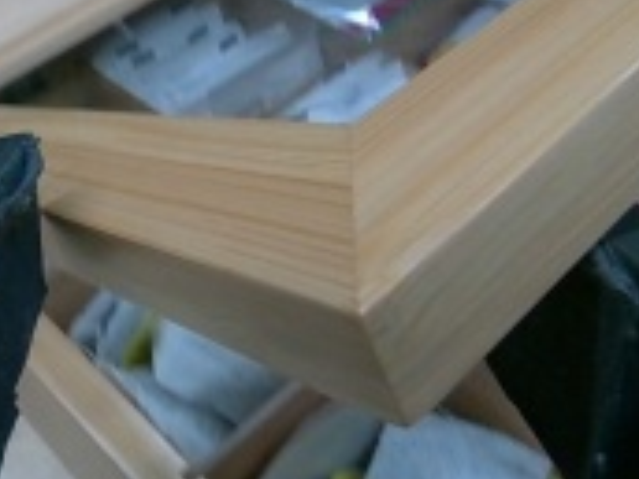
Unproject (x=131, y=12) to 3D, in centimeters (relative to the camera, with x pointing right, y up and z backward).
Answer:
(-6.6, 8.0, -27.7)

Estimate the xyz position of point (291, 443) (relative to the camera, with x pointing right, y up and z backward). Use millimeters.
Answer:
(-7, -47, -189)

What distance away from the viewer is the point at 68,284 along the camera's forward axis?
0.685 ft

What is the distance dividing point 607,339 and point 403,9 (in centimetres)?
22.4

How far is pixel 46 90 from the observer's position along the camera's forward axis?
0.258 meters

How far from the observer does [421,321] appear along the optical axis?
3.01 inches

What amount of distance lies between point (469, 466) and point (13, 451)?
144 millimetres

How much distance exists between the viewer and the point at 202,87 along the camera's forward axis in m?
0.270

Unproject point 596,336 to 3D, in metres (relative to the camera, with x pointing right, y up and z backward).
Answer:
(0.027, -0.010, -0.086)

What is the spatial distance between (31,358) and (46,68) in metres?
0.115

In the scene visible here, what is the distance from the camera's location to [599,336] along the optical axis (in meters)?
0.086

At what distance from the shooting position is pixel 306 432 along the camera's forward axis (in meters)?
0.190

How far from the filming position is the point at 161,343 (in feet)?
0.684

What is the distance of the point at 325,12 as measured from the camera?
0.293 meters

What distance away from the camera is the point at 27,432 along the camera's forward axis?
0.835 feet
